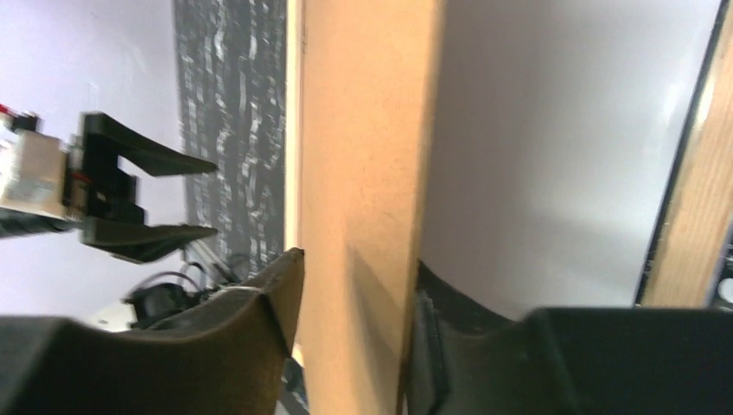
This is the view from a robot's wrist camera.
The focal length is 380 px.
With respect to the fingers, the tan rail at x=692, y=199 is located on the right.
